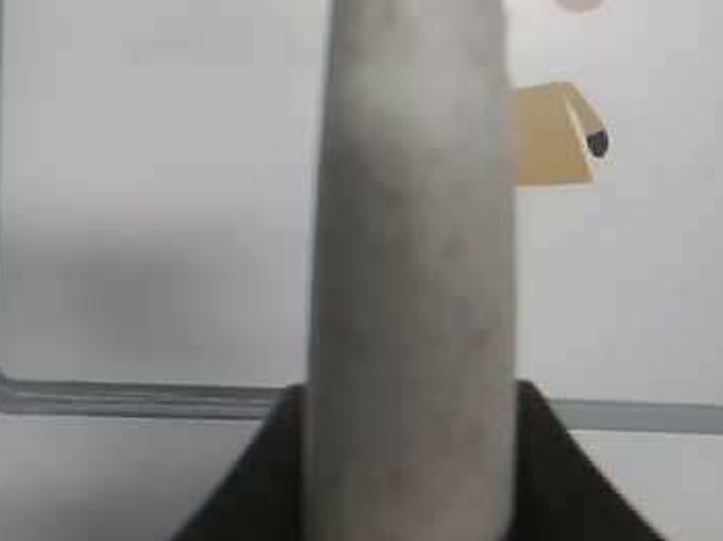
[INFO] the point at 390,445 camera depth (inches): 3.5
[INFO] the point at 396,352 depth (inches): 3.5
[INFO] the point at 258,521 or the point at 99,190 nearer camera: point at 258,521
